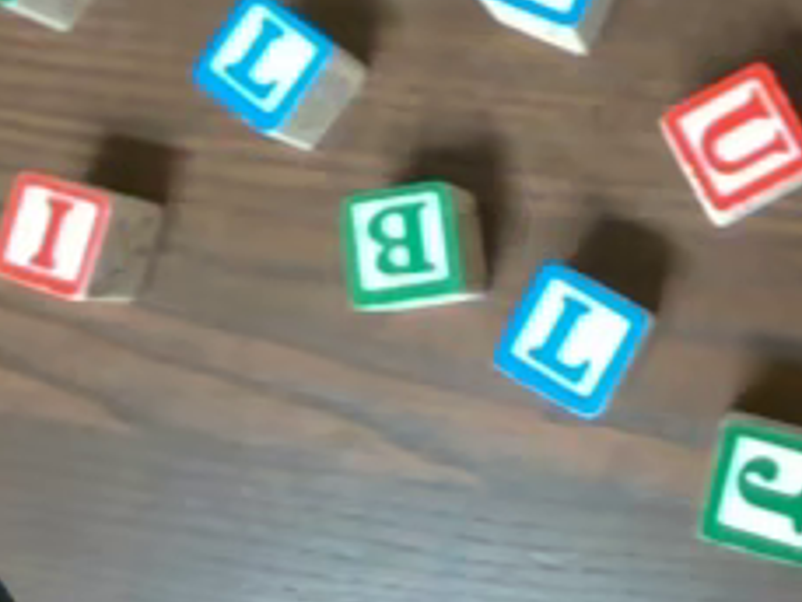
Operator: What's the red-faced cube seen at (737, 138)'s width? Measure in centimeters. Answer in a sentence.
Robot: The span of the red-faced cube seen at (737, 138) from edge to edge is 3 cm.
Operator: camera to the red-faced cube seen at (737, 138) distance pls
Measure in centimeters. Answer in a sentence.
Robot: The red-faced cube seen at (737, 138) is at a depth of 29 cm.
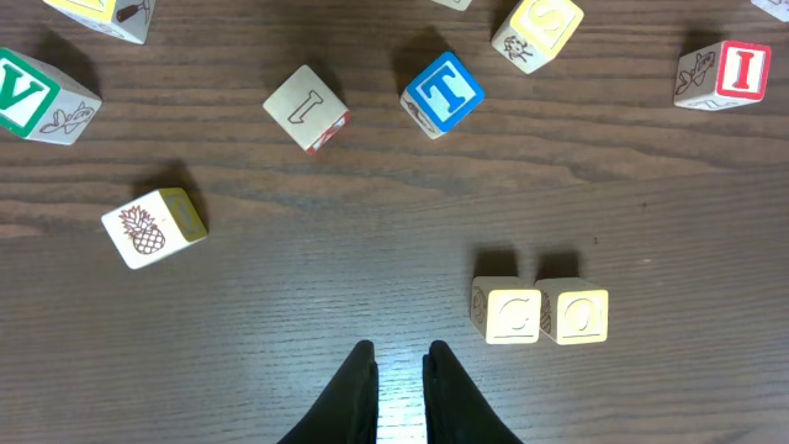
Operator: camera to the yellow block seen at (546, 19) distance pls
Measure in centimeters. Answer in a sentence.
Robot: The yellow block seen at (546, 19) is at a depth of 20 cm.
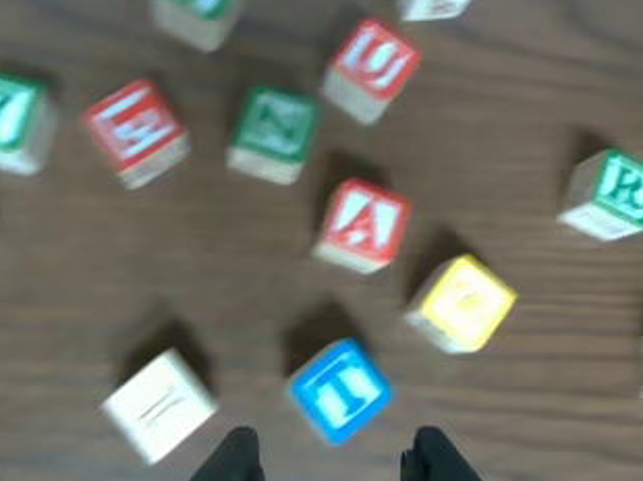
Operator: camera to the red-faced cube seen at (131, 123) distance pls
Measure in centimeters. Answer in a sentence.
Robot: The red-faced cube seen at (131, 123) is at a depth of 27 cm.
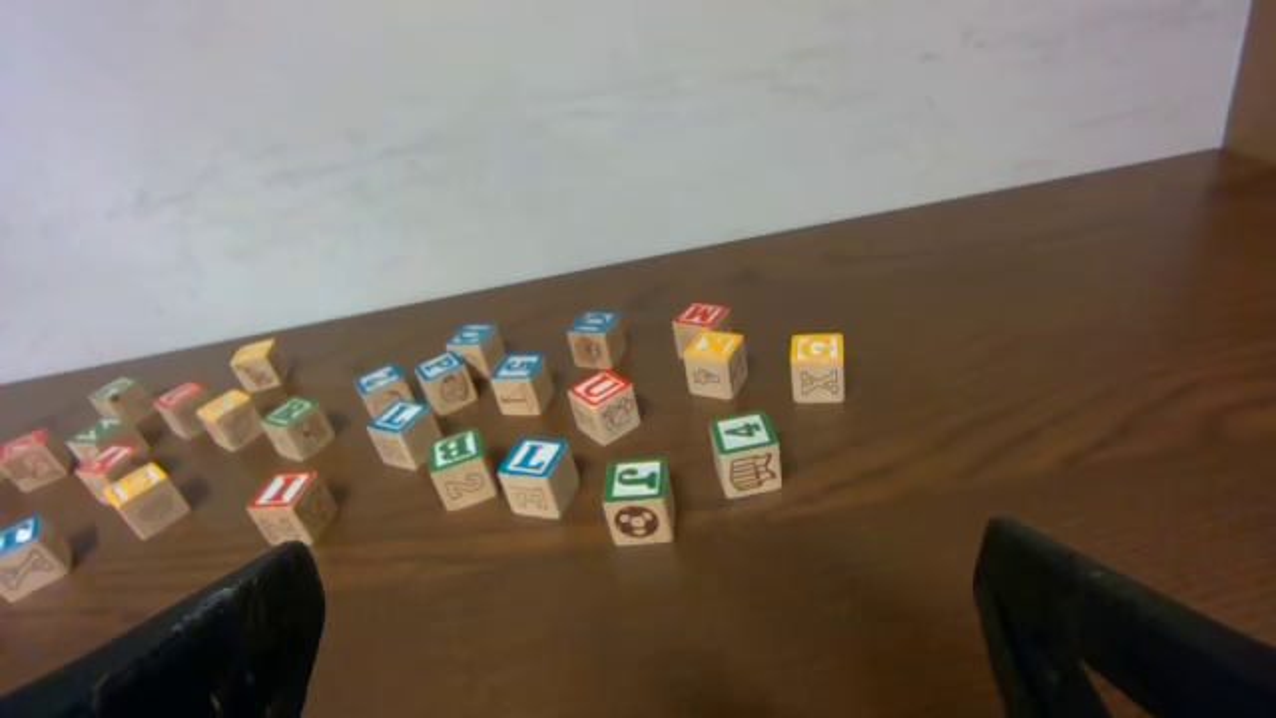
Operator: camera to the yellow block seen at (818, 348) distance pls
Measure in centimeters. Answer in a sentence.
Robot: The yellow block seen at (818, 348) is at a depth of 39 cm.
